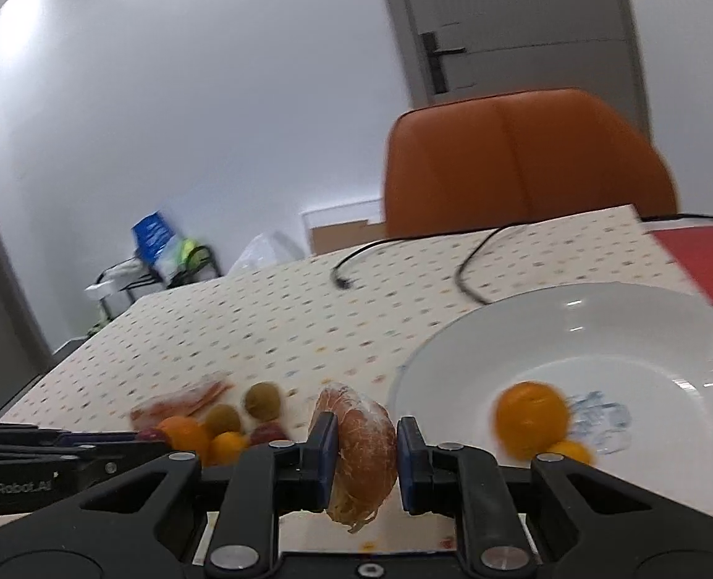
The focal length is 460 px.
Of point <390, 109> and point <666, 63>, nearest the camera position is point <666, 63>.
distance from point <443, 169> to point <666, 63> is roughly 1.15 m
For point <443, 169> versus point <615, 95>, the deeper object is point <615, 95>.
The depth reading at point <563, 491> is 0.07 m.
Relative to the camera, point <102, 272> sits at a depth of 2.25 m.
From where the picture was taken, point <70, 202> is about 2.11 m away.
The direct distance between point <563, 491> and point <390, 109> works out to 1.72 m.
